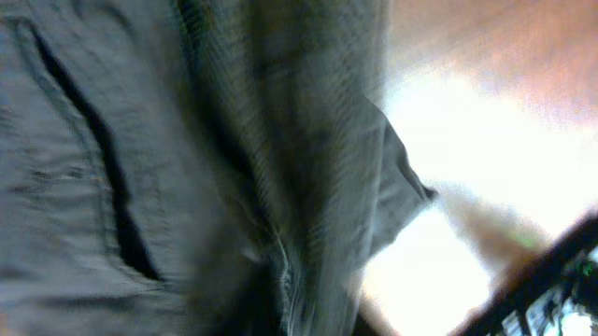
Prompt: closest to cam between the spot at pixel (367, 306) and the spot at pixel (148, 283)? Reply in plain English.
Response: Between the spot at pixel (367, 306) and the spot at pixel (148, 283), the one more in the foreground is the spot at pixel (148, 283).

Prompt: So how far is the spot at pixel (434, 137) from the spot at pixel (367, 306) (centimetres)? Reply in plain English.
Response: Taking depth into account, the spot at pixel (434, 137) and the spot at pixel (367, 306) are 18.3 centimeters apart.

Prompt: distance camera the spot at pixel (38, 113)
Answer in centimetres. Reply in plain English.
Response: Seen from the camera, the spot at pixel (38, 113) lies at a depth of 18.4 centimeters.

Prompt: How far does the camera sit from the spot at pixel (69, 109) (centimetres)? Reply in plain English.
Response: The spot at pixel (69, 109) has a depth from the camera of 18.7 centimeters.

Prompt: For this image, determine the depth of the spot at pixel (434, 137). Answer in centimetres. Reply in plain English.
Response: The camera's distance to the spot at pixel (434, 137) comes out to 29.1 centimeters.

